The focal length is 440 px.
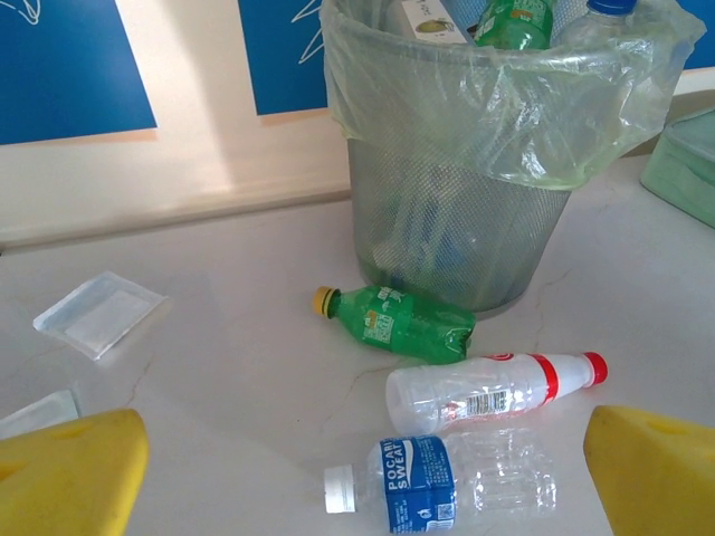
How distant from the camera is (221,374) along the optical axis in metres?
0.427

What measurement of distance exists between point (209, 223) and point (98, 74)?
215 millimetres

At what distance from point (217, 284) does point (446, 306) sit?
272 millimetres

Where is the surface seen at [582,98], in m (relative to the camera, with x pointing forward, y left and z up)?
(0.266, -0.137, 0.103)

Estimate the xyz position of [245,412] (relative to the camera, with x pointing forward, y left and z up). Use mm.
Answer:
(398, 103, -132)

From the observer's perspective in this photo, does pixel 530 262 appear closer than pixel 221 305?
Yes

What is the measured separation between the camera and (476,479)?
0.977ft

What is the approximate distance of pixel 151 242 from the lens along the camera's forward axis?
580 millimetres

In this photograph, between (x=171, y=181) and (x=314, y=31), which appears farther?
(x=171, y=181)

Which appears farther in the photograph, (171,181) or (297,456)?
(171,181)

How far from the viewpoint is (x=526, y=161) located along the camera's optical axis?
0.302 metres

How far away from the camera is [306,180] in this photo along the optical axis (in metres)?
0.645

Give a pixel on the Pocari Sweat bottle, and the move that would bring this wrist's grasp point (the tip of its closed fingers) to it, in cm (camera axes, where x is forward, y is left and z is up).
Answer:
(441, 487), offset (19.8, -5.4, -11.2)

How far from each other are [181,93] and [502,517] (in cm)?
54.8

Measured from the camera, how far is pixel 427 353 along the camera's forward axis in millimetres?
404

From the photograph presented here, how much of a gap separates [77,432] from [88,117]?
0.553 meters

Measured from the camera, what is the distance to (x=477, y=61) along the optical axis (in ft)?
0.859

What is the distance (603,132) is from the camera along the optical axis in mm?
287
